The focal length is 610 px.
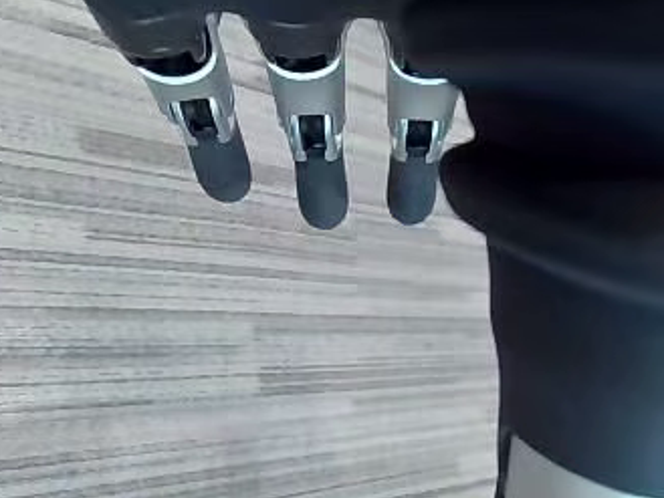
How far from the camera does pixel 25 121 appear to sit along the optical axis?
605mm

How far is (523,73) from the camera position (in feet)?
0.16

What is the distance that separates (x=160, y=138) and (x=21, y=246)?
171 mm

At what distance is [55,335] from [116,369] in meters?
0.06

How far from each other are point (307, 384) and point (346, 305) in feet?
0.36

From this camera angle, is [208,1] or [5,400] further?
[5,400]

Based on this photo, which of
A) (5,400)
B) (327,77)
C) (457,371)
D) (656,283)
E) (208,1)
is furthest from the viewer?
(457,371)

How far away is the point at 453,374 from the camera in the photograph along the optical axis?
0.79 m

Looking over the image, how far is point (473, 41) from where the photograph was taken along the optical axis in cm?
5.3

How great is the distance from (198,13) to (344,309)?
648mm

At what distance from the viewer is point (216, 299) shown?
2.130 feet

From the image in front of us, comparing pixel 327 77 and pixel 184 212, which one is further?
pixel 184 212

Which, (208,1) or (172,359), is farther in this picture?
(172,359)

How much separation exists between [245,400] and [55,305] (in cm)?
18.9

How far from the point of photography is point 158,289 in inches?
24.51

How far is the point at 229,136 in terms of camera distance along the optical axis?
0.553 feet

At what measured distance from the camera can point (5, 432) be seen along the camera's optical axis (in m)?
0.53

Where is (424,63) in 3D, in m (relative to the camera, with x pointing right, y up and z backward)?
(0.009, 0.018, -0.061)

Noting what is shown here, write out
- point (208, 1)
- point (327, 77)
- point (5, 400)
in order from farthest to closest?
point (5, 400), point (327, 77), point (208, 1)

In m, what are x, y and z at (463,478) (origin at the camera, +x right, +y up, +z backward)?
(0.168, -0.298, -0.752)

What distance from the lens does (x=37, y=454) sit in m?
0.54

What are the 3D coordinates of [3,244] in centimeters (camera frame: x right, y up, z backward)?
(-26.9, 0.1, -57.0)

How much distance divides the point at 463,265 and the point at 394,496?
1.122 feet
